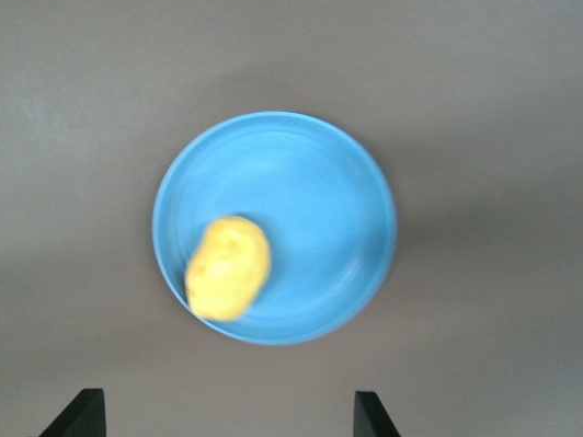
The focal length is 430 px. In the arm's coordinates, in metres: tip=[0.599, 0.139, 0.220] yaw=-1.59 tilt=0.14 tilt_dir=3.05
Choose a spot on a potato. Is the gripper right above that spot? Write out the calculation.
Potato: pixel (228, 267)
Spot straight below the gripper: (247, 266)
Offset right in the picture ≈ -0.015 m
Offset up in the picture ≈ 0.000 m
Picture right, in the arm's axes = (cos(yaw), sin(yaw)) = (cos(-1.59), sin(-1.59)) = (-0.019, -1.000)
Picture up, in the arm's axes = (-sin(yaw), cos(yaw)) = (1.000, -0.019)
Move = offset right · picture right + offset up · picture up = -0.015 · (-0.019, -1.000) + 0.000 · (1.000, -0.019) = (0.000, 0.015) m
Goal = tip + move = (0.599, 0.139) + (0.000, 0.015) = (0.599, 0.154) m
Distance to move = √(0.000² + 0.015²) = 0.015 m
Lined up (within 0.02 m)? 0.015 < 0.02, so yes
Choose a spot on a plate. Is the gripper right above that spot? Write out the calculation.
Plate: pixel (286, 171)
Spot straight below the gripper: (247, 266)
Offset right in the picture ≈ 0.033 m
Offset up in the picture ≈ 0.071 m
Picture right, in the arm's axes = (cos(yaw), sin(yaw)) = (cos(-1.59), sin(-1.59)) = (-0.019, -1.000)
Picture up, in the arm's axes = (-sin(yaw), cos(yaw)) = (1.000, -0.019)
Move = offset right · picture right + offset up · picture up = 0.033 · (-0.019, -1.000) + 0.071 · (1.000, -0.019) = (0.070, -0.034) m
Goal = tip + move = (0.599, 0.139) + (0.070, -0.034) = (0.669, 0.105) m
Distance to move = √(0.070² + (-0.034)²) = 0.078 m
Lined up (within 0.02 m)? 0.078 ≥ 0.02, so no
